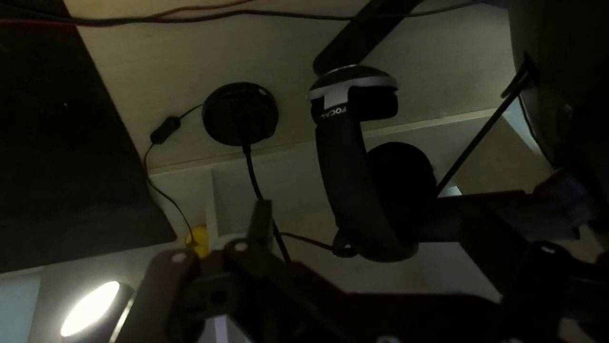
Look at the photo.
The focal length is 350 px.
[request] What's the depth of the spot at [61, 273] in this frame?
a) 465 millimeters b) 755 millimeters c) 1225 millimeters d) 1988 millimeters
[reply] b
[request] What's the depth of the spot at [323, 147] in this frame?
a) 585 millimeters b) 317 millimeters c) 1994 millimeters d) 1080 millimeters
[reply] b
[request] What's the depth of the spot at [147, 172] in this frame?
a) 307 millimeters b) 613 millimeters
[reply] b
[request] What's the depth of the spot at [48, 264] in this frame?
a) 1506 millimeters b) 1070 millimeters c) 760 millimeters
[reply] c
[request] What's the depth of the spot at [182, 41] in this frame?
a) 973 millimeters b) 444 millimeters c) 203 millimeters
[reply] b
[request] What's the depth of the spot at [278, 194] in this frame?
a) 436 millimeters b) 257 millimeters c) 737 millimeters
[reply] c
